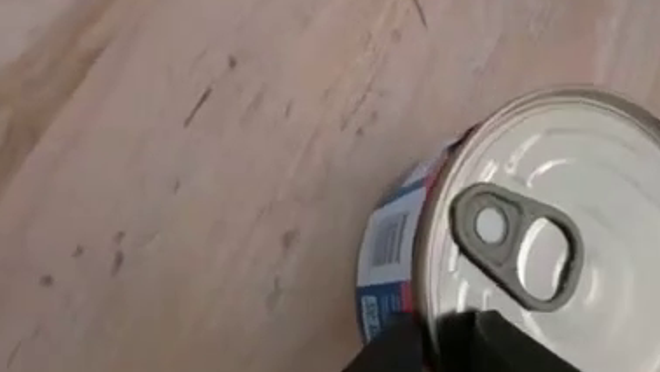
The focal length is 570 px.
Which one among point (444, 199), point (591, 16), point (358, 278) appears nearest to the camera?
point (444, 199)

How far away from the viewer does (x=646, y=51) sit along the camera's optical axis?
0.510 feet

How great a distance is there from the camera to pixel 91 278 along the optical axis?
10.7 centimetres

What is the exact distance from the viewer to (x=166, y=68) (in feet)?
0.377

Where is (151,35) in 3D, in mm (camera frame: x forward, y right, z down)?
(115, -34, -28)

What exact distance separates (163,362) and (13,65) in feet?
0.195

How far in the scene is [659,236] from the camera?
11.4 centimetres

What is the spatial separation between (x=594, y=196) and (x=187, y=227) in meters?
0.082

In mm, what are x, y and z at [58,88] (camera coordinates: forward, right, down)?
(109, -48, -17)

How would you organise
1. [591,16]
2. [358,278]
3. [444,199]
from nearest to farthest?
[444,199], [358,278], [591,16]

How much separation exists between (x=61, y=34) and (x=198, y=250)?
0.150ft

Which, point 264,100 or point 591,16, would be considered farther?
point 591,16

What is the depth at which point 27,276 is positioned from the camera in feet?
0.341

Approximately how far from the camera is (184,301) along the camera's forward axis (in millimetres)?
111

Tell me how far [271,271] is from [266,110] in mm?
33

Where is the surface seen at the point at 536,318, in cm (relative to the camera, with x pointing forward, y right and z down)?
(10.4, 4.0, 2.6)

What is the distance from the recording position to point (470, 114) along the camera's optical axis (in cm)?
13.6

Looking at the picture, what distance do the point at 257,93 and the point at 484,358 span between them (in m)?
0.069

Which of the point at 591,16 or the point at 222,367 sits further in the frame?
the point at 591,16

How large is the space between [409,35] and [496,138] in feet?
0.128

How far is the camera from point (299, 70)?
0.404ft

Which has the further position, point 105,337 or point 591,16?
point 591,16

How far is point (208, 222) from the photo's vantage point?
11.4cm
